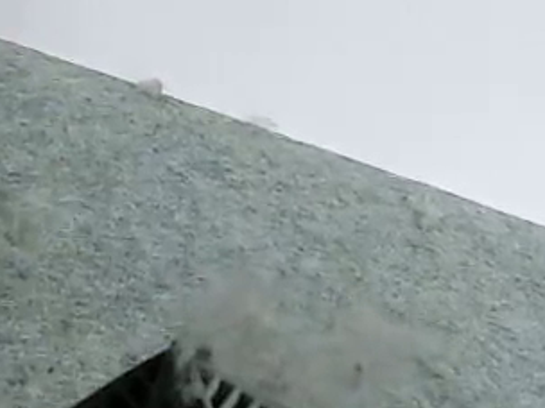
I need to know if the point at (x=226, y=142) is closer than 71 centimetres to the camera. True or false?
true
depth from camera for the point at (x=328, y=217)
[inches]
It's roughly 15.2 inches from the lens.
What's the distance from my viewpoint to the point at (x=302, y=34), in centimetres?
About 41.4 centimetres from the camera.
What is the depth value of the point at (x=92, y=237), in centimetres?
Somewhere near 30.8 centimetres.
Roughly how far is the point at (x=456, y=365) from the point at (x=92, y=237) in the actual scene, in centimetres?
Close to 15.4 centimetres.
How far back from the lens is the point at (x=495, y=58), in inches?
The point at (x=495, y=58) sits about 16.5 inches away.
